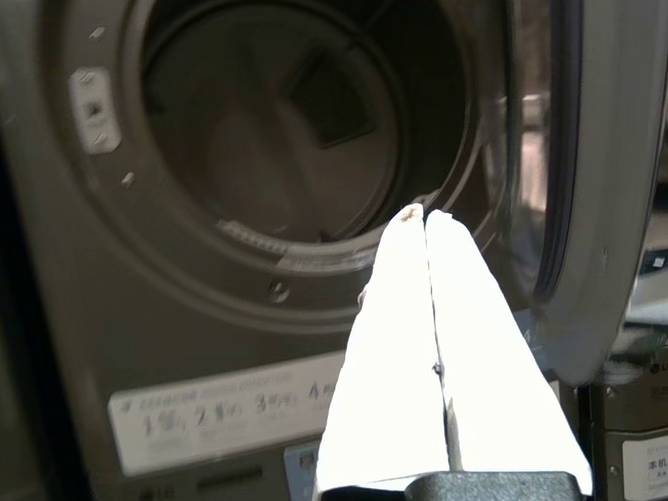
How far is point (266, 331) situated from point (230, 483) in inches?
7.52

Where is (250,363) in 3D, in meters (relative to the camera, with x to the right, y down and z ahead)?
(-0.096, 0.131, 0.583)

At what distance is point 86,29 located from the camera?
1.713 ft

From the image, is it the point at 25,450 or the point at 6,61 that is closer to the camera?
the point at 6,61

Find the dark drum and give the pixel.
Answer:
(287, 117)

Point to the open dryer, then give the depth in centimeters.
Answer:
[122,299], 55.5 centimeters

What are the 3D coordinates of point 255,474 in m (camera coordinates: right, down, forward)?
(-0.094, 0.269, 0.600)

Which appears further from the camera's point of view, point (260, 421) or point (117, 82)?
point (260, 421)

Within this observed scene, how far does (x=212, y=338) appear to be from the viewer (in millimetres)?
573

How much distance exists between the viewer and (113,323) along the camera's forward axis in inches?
21.87

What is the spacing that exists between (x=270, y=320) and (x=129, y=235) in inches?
7.04

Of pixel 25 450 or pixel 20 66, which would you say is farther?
pixel 25 450

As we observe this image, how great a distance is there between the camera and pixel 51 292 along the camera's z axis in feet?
1.804

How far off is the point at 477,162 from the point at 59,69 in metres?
0.464

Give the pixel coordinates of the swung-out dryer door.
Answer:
(604, 208)

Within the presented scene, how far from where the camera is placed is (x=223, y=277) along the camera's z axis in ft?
1.926

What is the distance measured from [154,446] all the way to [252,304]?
194 millimetres

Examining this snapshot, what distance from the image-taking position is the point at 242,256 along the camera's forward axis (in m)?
0.595

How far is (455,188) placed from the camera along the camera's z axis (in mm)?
626

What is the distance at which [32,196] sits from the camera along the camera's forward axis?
537 millimetres
